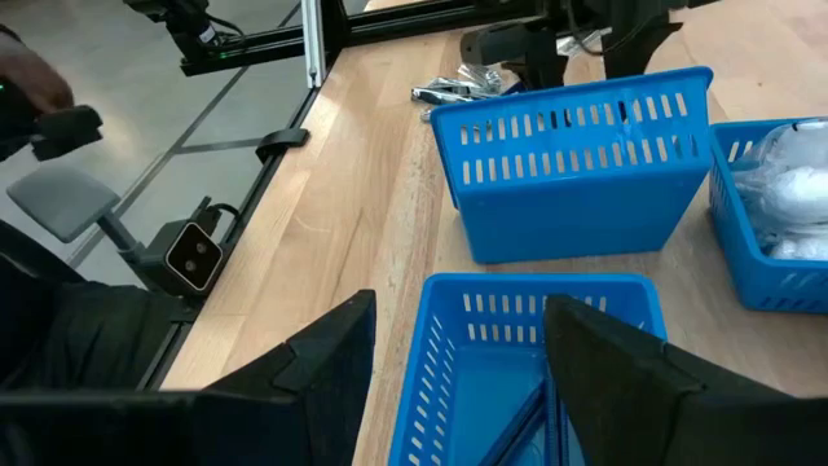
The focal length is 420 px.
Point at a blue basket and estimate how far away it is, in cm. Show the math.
Pixel: (576, 179)
Edges: (451, 192), (708, 153)
Span in the image = √((708 - 451)² + (192 - 153)²) = 260 px
Real span ≈ 12.9 cm
Depth = focal length × real span / span in the image = 420 × 12.9 / 260 = 20.8 cm
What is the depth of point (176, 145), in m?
2.345
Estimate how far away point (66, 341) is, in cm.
57.6
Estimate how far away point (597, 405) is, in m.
0.078
